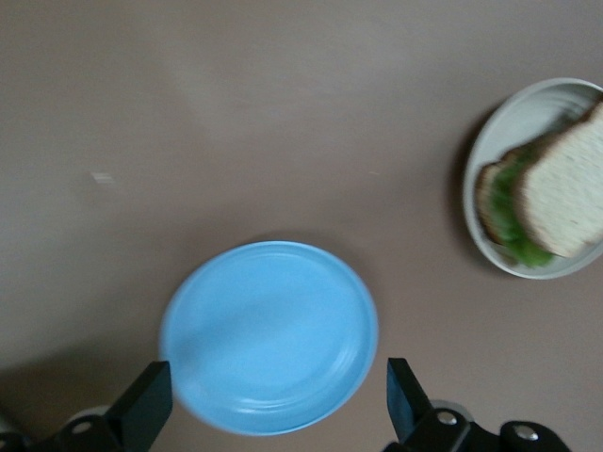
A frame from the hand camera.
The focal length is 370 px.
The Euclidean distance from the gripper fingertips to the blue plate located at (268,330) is 8 inches.
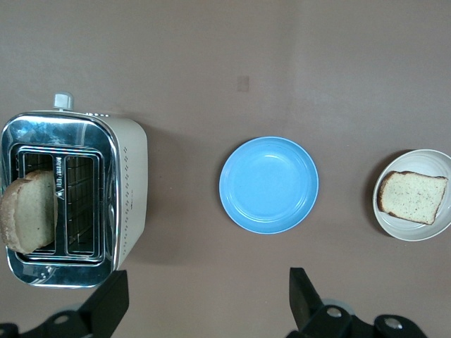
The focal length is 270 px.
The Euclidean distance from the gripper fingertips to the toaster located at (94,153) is 10 inches.
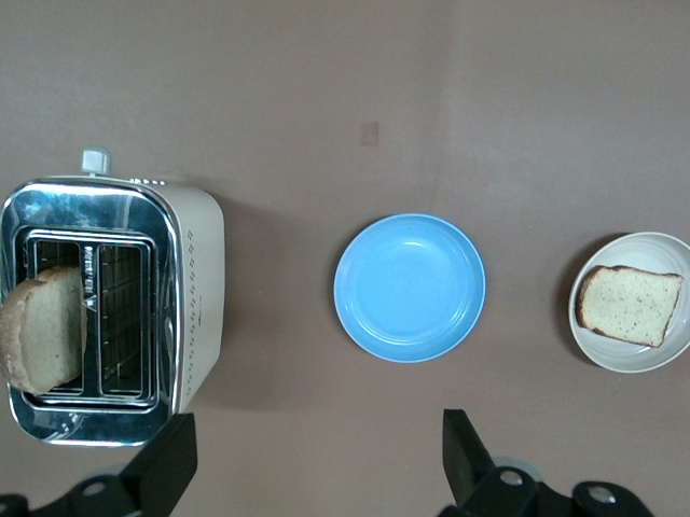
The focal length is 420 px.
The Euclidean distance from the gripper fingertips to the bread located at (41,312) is 12 inches.
